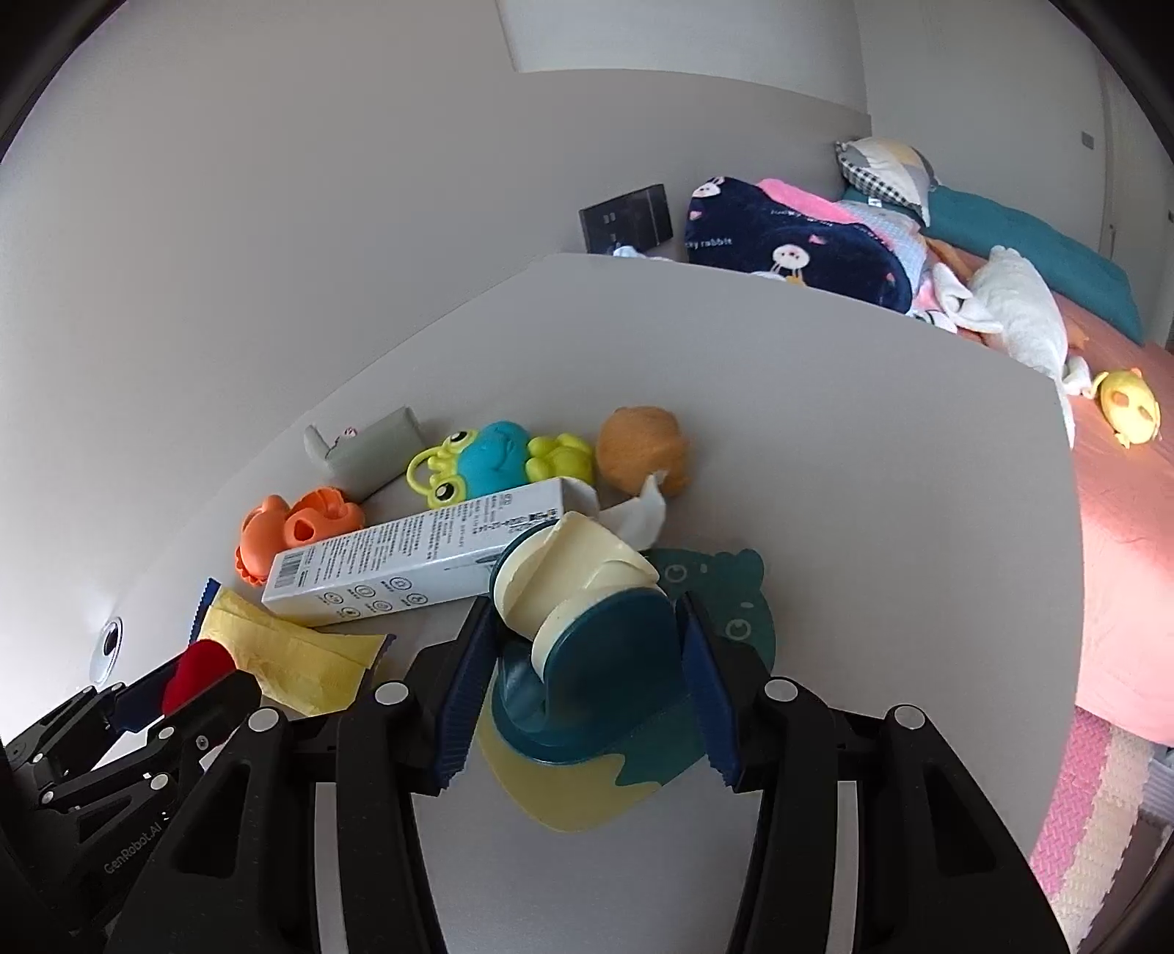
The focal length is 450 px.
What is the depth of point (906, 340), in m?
0.233
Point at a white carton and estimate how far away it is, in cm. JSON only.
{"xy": [430, 558], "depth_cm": 15.2}
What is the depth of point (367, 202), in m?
0.274
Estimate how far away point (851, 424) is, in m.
0.194
